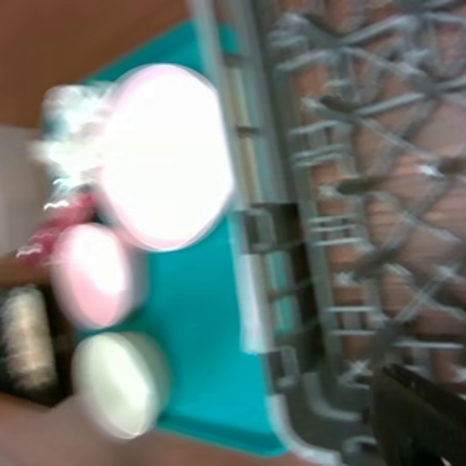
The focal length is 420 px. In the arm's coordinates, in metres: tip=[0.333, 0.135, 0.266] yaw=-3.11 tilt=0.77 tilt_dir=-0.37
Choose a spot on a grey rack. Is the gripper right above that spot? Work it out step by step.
Grey rack: pixel (298, 122)
Where the gripper would land: (425, 240)
Gap right in the image ≈ -0.088 m
Gap up in the image ≈ 0.082 m
Image right, in the arm's axes = (cos(yaw), sin(yaw)) = (cos(-3.11), sin(-3.11)) = (-1.000, -0.032)
Image up, in the arm's axes = (-sin(yaw), cos(yaw)) = (0.032, -1.000)
Move = gap right × image right + gap up × image up = -0.088 × (-1.000, -0.032) + 0.082 × (0.032, -1.000) = (0.091, -0.079) m
Goal = tip + move = (0.333, 0.135) + (0.091, -0.079) = (0.424, 0.056) m
Length of the move = √(0.091² + (-0.079)²) = 0.121 m
Lined up (within 0.02 m)? 0.121 ≥ 0.02, so no
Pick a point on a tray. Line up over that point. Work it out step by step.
Tray: pixel (185, 316)
Where the gripper would land: (425, 240)
Gap right in the image ≈ -0.215 m
Gap up in the image ≈ -0.108 m
Image right, in the arm's axes = (cos(yaw), sin(yaw)) = (cos(-3.11), sin(-3.11)) = (-1.000, -0.032)
Image up, in the arm's axes = (-sin(yaw), cos(yaw)) = (0.032, -1.000)
Move = gap right × image right + gap up × image up = -0.215 × (-1.000, -0.032) + (-0.108) × (0.032, -1.000) = (0.212, 0.115) m
Goal = tip + move = (0.333, 0.135) + (0.212, 0.115) = (0.545, 0.250) m
Length of the move = √(0.212² + 0.115²) = 0.241 m
Lined up to begin with (within 0.02 m)? 0.241 ≥ 0.02, so no
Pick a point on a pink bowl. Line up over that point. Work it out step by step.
Pink bowl: pixel (166, 176)
Where the gripper would land: (425, 240)
Gap right in the image ≈ -0.236 m
Gap up in the image ≈ 0.037 m
Image right, in the arm's axes = (cos(yaw), sin(yaw)) = (cos(-3.11), sin(-3.11)) = (-1.000, -0.032)
Image up, in the arm's axes = (-sin(yaw), cos(yaw)) = (0.032, -1.000)
Move = gap right × image right + gap up × image up = -0.236 × (-1.000, -0.032) + 0.037 × (0.032, -1.000) = (0.237, -0.029) m
Goal = tip + move = (0.333, 0.135) + (0.237, -0.029) = (0.570, 0.106) m
Length of the move = √(0.237² + (-0.029)²) = 0.239 m
Lined up to begin with (within 0.02 m)? 0.239 ≥ 0.02, so no
